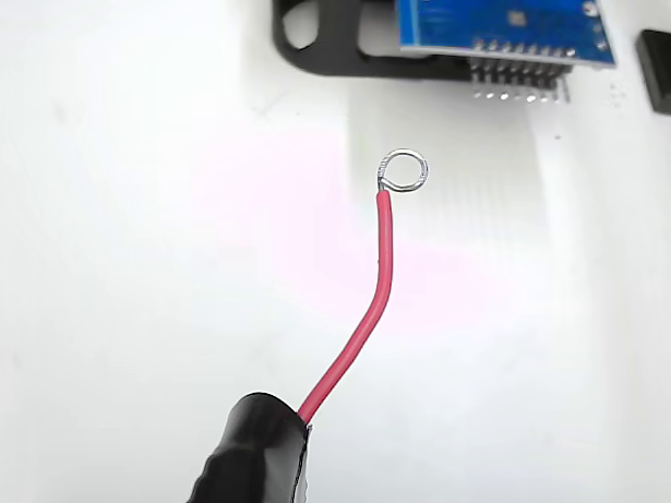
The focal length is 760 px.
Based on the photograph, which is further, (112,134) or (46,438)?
(112,134)

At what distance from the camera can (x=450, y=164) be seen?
33.8 cm

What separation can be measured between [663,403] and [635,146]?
5.25 inches

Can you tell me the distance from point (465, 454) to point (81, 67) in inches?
10.77

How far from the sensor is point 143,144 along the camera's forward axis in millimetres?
344

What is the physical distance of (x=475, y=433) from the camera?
279 millimetres

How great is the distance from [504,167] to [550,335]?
0.275 feet

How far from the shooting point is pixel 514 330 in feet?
0.983

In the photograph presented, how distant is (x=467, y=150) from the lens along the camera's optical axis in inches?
13.45

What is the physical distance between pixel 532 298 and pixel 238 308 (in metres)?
0.122

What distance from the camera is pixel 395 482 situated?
0.270m

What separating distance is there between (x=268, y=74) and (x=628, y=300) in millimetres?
203

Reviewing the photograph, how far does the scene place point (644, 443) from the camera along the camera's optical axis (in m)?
0.275

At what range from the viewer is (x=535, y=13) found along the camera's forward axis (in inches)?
11.00

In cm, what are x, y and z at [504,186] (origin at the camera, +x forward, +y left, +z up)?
(33.3, -7.6, 3.0)

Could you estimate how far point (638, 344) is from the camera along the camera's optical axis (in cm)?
29.7

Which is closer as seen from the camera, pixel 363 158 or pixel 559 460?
pixel 559 460

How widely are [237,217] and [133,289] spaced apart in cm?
5.5

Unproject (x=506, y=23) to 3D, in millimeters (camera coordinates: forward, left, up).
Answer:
(276, -67, 90)

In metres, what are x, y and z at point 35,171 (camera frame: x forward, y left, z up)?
(0.337, 0.146, 0.039)
